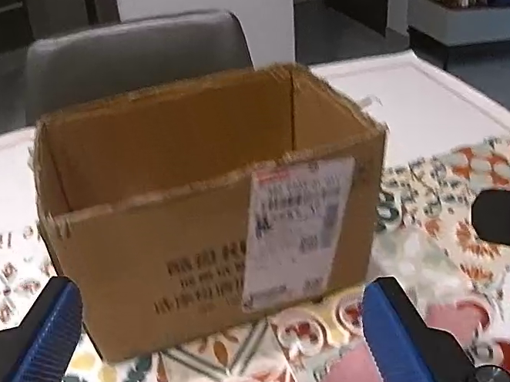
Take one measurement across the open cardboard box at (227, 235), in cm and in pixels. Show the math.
True span ≈ 20.6 cm
Edge pixels: (185, 80), (251, 322)
Span in the image = sqrt((251 - 185)^2 + (322 - 80)^2) = 251 px
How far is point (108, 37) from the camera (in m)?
0.718
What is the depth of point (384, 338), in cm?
9.7
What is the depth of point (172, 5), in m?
1.445
